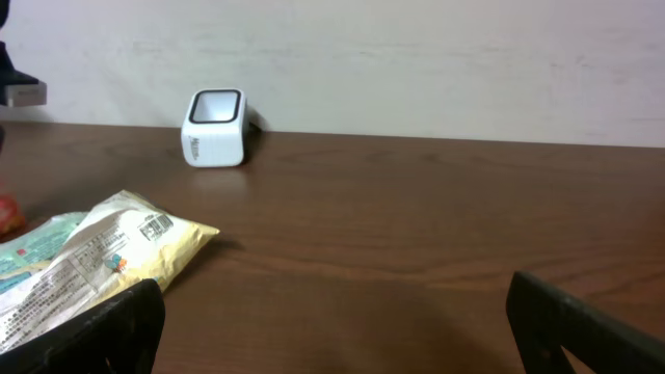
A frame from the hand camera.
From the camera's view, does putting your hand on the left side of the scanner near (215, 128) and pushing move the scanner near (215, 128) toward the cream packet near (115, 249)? no
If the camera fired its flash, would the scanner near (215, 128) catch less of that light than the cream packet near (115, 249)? yes
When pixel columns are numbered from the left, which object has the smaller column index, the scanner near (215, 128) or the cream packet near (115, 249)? the cream packet
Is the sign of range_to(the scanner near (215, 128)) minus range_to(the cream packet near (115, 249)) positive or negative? positive
